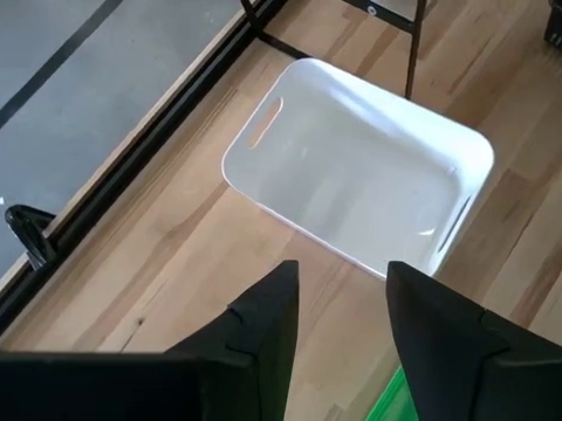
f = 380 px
For this frame, decide whether the end effector is aligned with the white solid-walled rectangular plastic basket at pixel (361, 167) to within 2 cm.
A. Yes B. No
=> B.
What's the left-right separation from the fingertips to the green basket at pixel (397, 397)?
A. 6.0 cm to the right B. 6.0 cm to the left
=> A.
What is the remaining forward travel for the fingers to reach the white solid-walled rectangular plastic basket at pixel (361, 167)?
A. 3.5 cm B. 7.0 cm C. 14.2 cm D. 28.8 cm
=> D.
distance from camera to the green basket at pixel (397, 397)?
A. 56.8 cm B. 18.8 cm C. 32.7 cm D. 98.7 cm
=> C.
